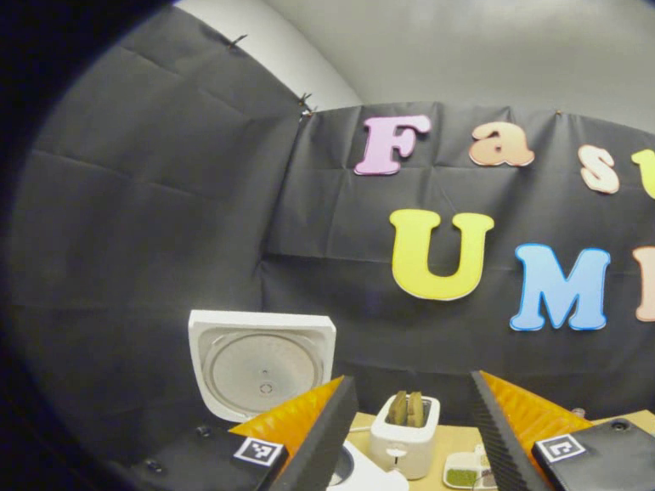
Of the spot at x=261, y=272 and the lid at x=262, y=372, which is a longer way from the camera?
the spot at x=261, y=272
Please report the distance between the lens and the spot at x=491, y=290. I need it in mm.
roughly 728 mm
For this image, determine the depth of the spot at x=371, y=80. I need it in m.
roughly 2.136 m
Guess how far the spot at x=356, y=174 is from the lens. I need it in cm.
roughly 103.6 cm
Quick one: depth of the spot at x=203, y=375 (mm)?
roughly 374 mm
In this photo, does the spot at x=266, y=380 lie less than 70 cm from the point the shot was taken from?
yes
